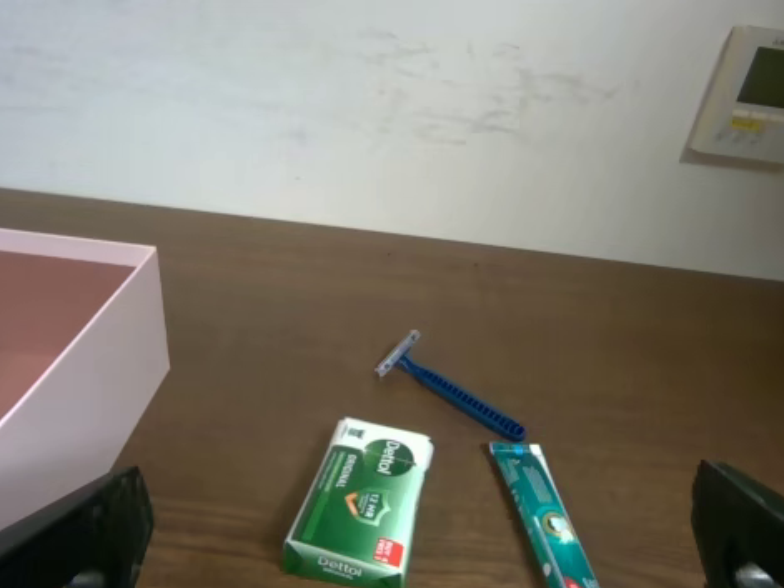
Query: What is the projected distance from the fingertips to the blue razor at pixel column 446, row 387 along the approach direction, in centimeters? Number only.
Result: 25.2
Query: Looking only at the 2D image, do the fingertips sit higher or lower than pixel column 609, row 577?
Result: higher
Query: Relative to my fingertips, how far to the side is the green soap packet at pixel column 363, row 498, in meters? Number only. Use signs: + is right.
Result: -0.023
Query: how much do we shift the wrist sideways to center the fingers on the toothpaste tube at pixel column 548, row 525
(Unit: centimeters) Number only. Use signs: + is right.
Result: 7.3
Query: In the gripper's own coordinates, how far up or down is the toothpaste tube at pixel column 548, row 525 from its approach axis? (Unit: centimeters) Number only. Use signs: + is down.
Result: 15.6
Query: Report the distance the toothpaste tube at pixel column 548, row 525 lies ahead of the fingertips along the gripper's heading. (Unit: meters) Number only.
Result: 0.138
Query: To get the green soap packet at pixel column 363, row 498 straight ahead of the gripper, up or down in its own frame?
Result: down
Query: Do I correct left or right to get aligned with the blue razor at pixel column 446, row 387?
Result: right
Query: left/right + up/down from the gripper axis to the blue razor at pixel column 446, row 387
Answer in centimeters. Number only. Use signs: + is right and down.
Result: [2.6, 14.6]
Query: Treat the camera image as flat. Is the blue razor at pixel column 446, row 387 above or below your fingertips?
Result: above
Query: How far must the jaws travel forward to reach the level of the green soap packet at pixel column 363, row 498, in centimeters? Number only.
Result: 13.2
